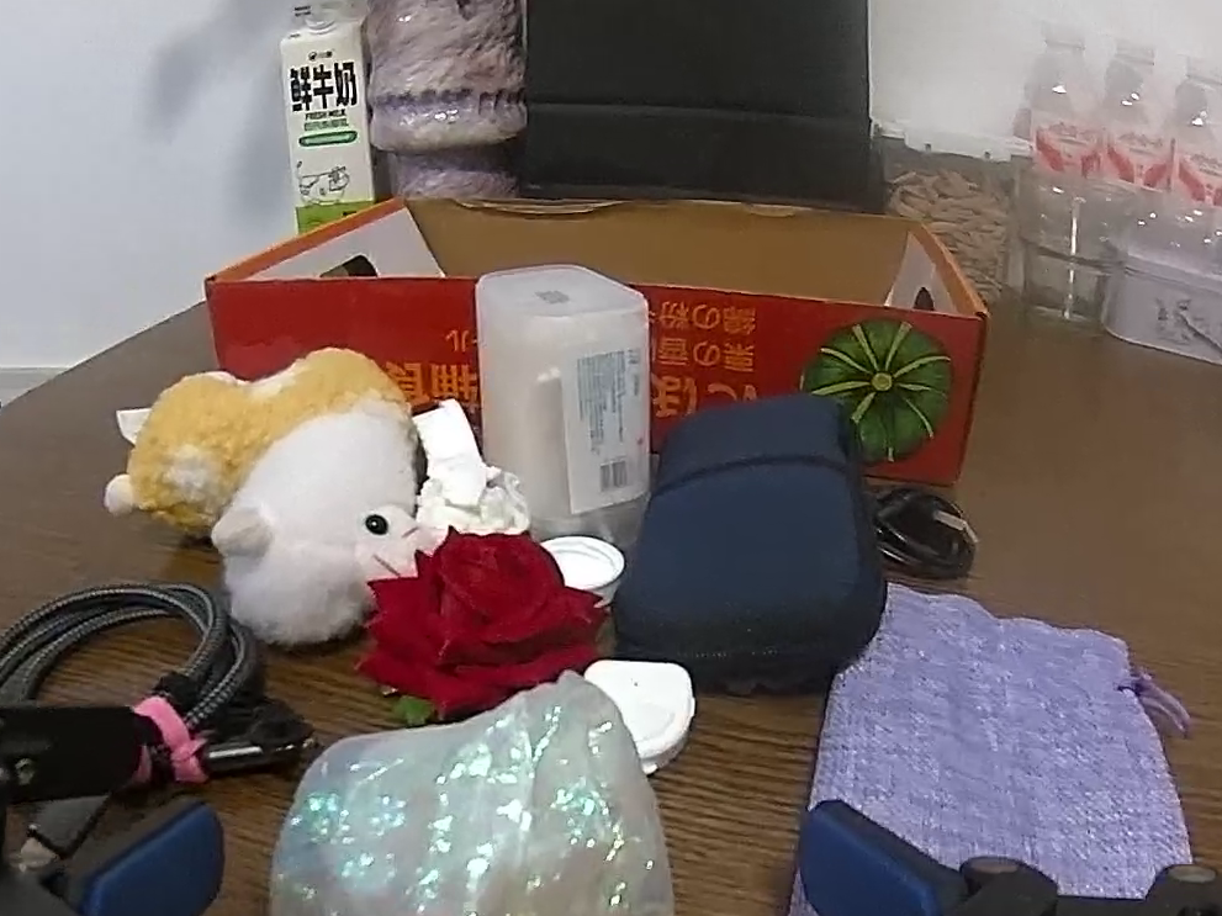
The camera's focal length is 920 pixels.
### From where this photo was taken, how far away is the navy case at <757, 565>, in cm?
23.3 cm

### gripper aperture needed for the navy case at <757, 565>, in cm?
6.7 cm

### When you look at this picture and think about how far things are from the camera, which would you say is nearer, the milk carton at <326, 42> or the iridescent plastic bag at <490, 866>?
the iridescent plastic bag

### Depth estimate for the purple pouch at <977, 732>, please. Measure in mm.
209 mm

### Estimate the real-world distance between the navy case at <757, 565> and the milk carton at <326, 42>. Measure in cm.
65.9 cm

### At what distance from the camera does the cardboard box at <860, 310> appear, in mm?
306 mm

